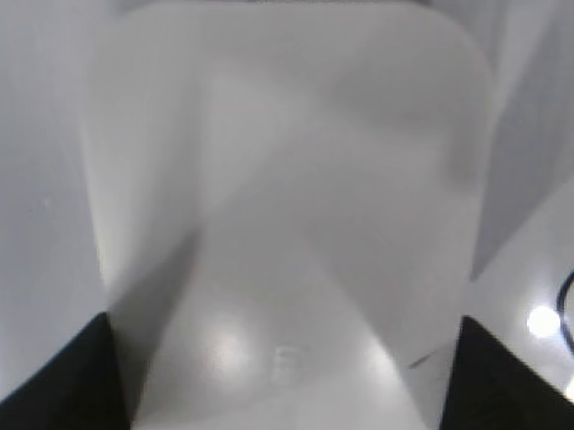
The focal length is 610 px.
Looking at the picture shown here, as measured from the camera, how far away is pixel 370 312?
10.3 cm

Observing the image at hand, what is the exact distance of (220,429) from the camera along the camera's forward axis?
4.61 inches

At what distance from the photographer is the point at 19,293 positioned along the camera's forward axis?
143mm

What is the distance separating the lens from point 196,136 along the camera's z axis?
0.297 feet

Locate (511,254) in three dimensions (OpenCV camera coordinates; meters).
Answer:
(0.047, 0.008, 0.127)

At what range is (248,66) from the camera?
8.5 cm

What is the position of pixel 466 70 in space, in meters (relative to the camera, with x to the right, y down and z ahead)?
(0.025, -0.020, 0.086)

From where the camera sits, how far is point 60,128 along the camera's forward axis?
0.394 feet

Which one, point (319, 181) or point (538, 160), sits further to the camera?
point (538, 160)

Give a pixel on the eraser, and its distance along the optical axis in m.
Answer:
[285,193], 0.094 m

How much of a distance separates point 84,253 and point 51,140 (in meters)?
0.027

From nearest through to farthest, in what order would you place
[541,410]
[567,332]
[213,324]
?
[541,410]
[213,324]
[567,332]

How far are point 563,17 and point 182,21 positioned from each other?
6.3 cm

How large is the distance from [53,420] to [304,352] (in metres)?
0.043

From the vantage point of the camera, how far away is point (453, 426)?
103 mm

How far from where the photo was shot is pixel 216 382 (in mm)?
110

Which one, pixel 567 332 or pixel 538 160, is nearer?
pixel 538 160
